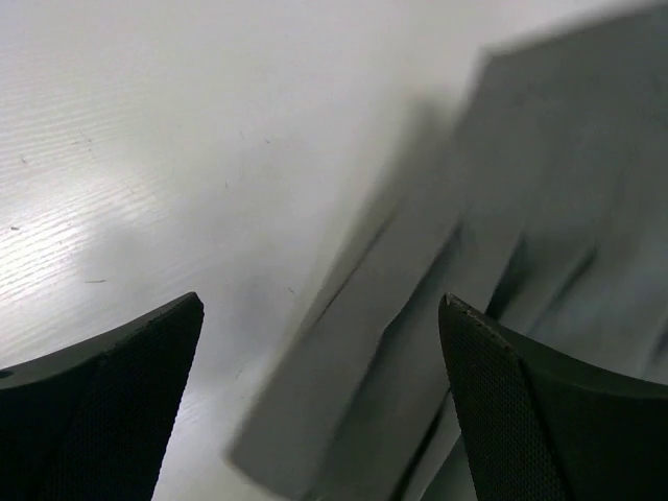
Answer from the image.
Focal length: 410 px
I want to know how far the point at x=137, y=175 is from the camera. approximately 291 millimeters
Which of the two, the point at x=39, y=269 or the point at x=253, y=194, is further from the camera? the point at x=253, y=194
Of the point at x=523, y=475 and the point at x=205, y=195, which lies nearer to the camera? the point at x=523, y=475
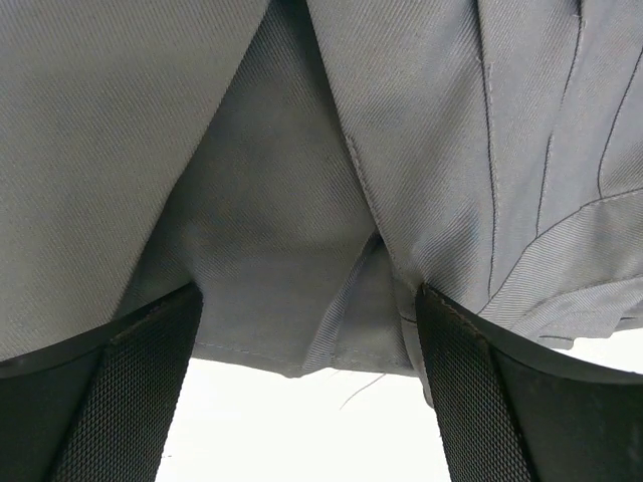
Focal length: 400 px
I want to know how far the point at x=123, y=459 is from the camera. approximately 92 millimeters
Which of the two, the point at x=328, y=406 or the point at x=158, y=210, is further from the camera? the point at x=328, y=406
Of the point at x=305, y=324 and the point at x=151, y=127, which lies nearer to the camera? the point at x=151, y=127
